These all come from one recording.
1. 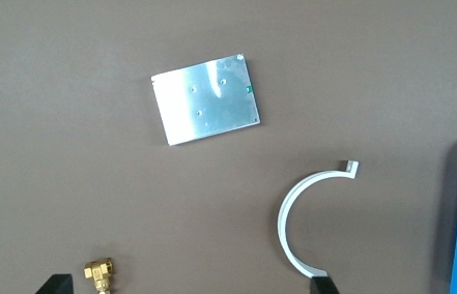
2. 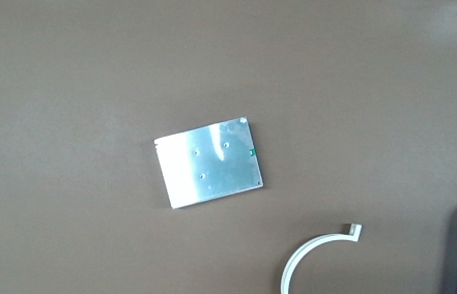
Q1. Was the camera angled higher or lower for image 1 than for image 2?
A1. lower

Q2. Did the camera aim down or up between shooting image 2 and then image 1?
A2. down

